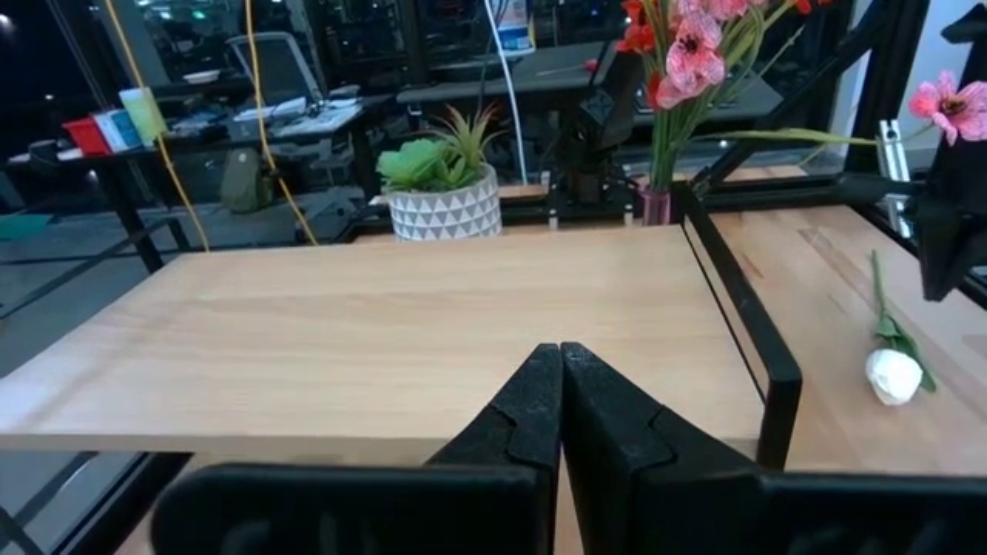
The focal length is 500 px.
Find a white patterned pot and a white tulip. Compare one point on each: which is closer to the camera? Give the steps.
White patterned pot: pixel (457, 215), depth: about 55.9 cm
White tulip: pixel (892, 367), depth: about 38.1 cm
Compare the depths: 38.1 < 55.9
Answer: white tulip
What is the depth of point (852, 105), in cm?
67.8
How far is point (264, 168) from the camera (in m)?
3.014
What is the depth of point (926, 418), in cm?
36.6
